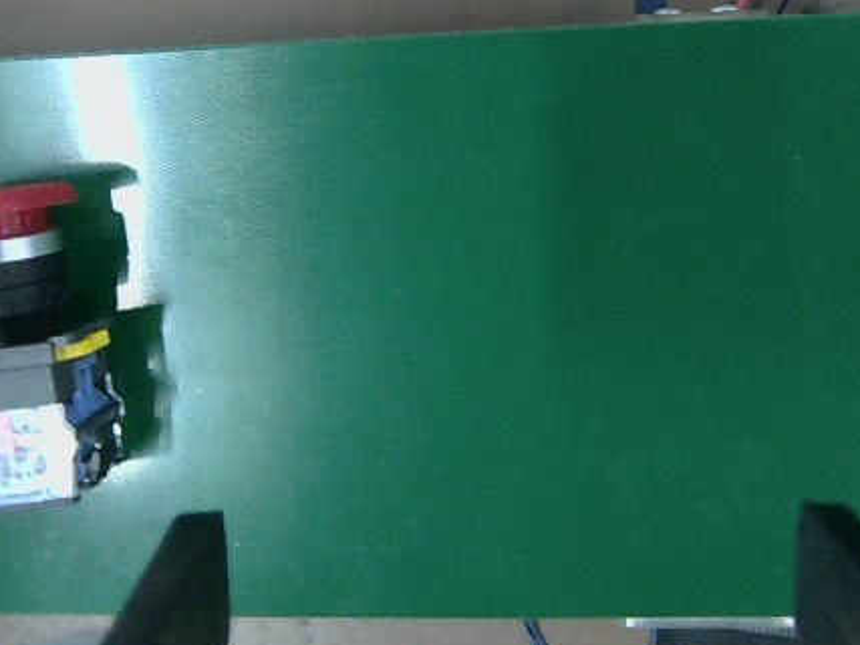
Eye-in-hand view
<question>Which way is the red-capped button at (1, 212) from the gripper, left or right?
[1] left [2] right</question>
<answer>[1] left</answer>
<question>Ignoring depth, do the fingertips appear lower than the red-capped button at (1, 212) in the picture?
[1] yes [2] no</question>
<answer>[1] yes</answer>
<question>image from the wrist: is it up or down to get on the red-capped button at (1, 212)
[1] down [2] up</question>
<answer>[2] up</answer>
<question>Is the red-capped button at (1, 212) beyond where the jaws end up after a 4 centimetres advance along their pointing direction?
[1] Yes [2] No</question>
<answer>[1] Yes</answer>
